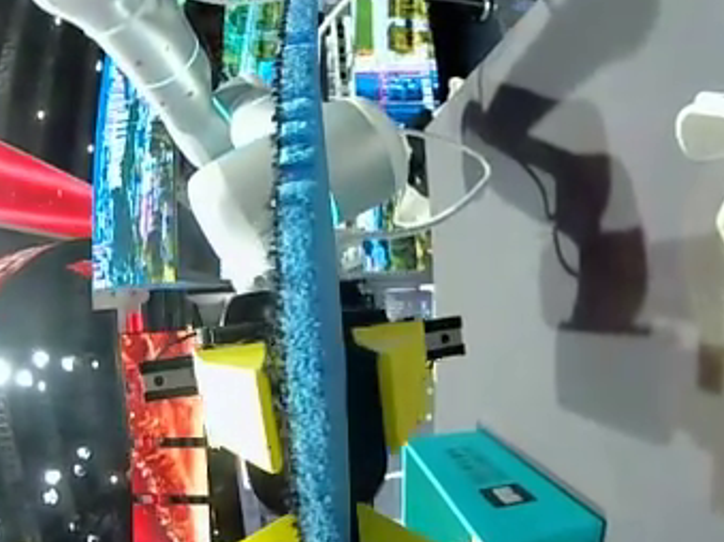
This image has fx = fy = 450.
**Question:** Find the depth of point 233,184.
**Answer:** ~30.8 centimetres.

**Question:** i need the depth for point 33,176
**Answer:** ~346.6 centimetres.

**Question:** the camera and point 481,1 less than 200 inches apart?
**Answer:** Yep.

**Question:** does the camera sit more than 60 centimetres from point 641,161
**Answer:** Nope.

